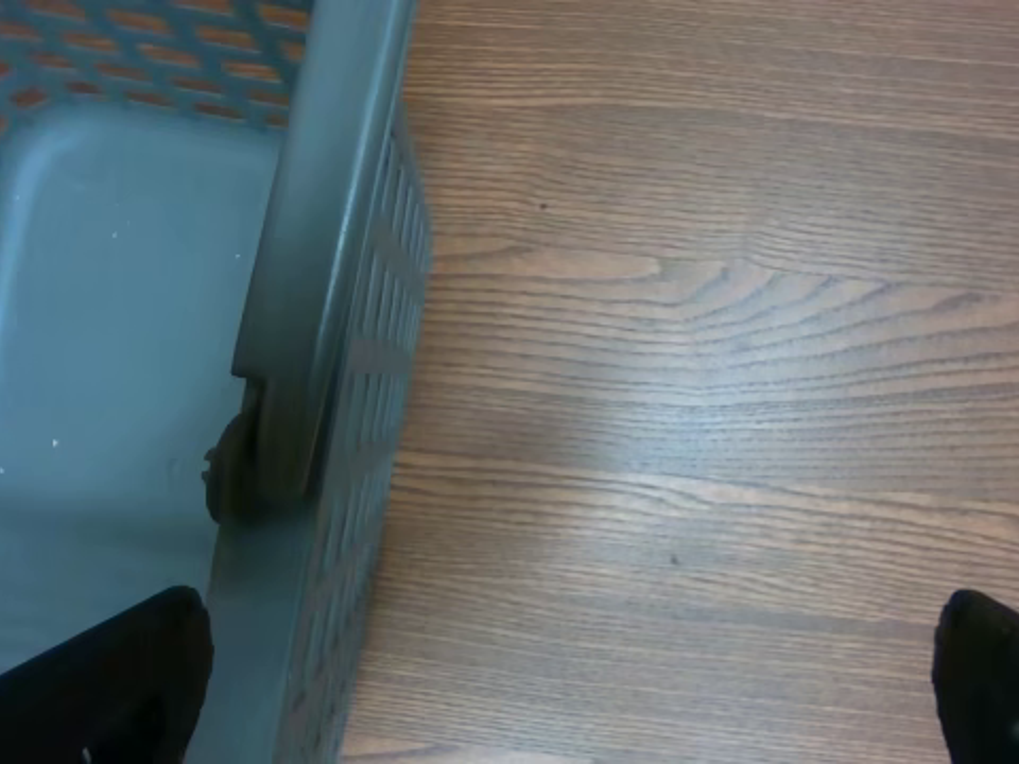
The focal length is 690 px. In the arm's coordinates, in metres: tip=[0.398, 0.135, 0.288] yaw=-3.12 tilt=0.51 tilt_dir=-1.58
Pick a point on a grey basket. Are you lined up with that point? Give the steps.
Grey basket: at (151, 194)
Where the gripper would land: (552, 469)
Error right in the image: about -0.229 m
Error up in the image: about 0.154 m
Image right, in the arm's axes = (cos(yaw), sin(yaw)) = (cos(-3.12), sin(-3.12)) = (-1.000, -0.022)
Image up, in the arm's axes = (-sin(yaw), cos(yaw)) = (0.022, -1.000)
Move = error right * image right + error up * image up = -0.229 * (-1.000, -0.022) + 0.154 * (0.022, -1.000) = (0.232, -0.149) m
Goal = tip + move = (0.398, 0.135) + (0.232, -0.149) = (0.630, -0.014) m
Distance to move = sqrt(0.232^2 + (-0.149)^2) = 0.276 m
Lined up (within 0.02 m)? 0.276 >= 0.02, so no
